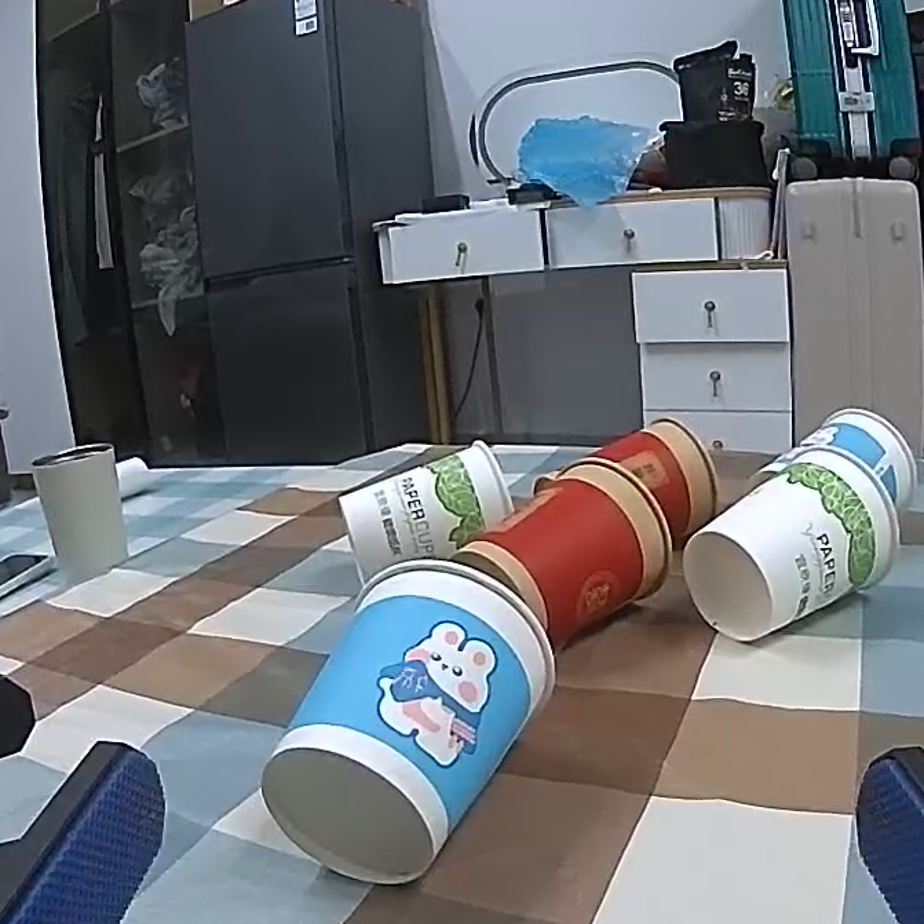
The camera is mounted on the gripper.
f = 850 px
Query: Moving straight at a fixed speed, which of the blue cup located at (444, 667) or the phone located at (24, 568) would take the camera fewer seconds to touch?
Result: the blue cup
Query: Which of the phone located at (24, 568) or the blue cup located at (444, 667) could the wrist camera touch with a longer straight move?
Result: the phone
Query: Which of the two gets the smaller horizontal pixel coordinate, the phone located at (24, 568) or the blue cup located at (444, 667)?
Result: the phone
Query: If the camera photo were rotated 180 degrees, which side of the phone located at (24, 568) would the blue cup located at (444, 667) appear on: right or left?
Result: left
